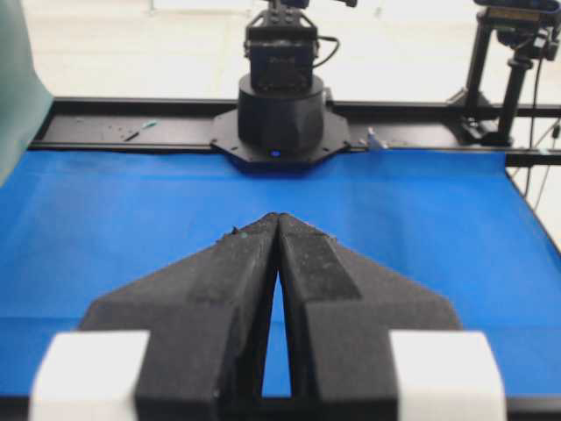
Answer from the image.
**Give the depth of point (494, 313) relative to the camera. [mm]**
540 mm.

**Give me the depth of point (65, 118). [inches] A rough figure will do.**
35 in.

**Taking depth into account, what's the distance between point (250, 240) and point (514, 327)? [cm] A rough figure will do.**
47 cm.

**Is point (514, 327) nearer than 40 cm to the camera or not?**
No.

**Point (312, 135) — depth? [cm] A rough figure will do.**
77 cm.

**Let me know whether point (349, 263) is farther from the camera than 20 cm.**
No.

